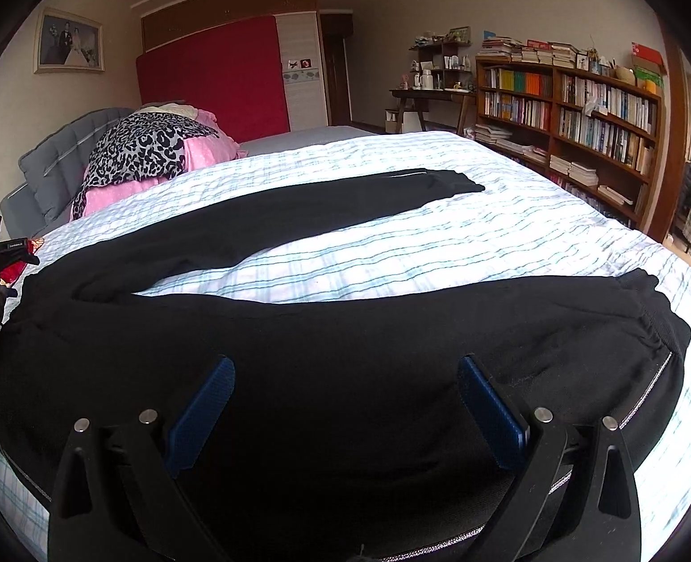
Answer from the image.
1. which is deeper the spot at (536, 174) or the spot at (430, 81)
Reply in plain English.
the spot at (430, 81)
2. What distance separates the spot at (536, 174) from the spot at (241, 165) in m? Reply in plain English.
About 0.68 metres, straight-line.
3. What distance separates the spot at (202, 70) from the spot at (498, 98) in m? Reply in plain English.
3.21 metres
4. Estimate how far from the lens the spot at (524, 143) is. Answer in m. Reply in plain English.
Its depth is about 1.68 metres.
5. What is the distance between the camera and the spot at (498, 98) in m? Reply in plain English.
Somewhere near 1.66 metres.
